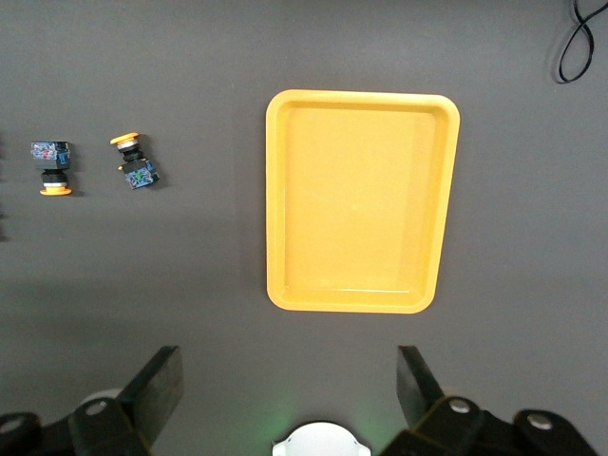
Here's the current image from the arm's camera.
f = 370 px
**Question:** Between the spot at (175, 158) and the yellow tray at (362, 94), how far is it?
[1] 438 mm [2] 289 mm
**Answer:** 2

**Question:** Depth to the yellow tray at (362, 94), please.
[1] 498 mm [2] 745 mm
**Answer:** 1

**Question:** Which one is less deep in the scene, the spot at (112, 81) or the spot at (441, 330)?
[1] the spot at (112, 81) [2] the spot at (441, 330)
**Answer:** 1

**Question:** Between the spot at (459, 40) and the spot at (365, 256), what's closest to the camera?
[1] the spot at (459, 40) [2] the spot at (365, 256)
**Answer:** 1

**Question:** Compute the norm of the vector from the spot at (309, 206) to the spot at (459, 40).
[1] 479 mm [2] 310 mm
**Answer:** 2

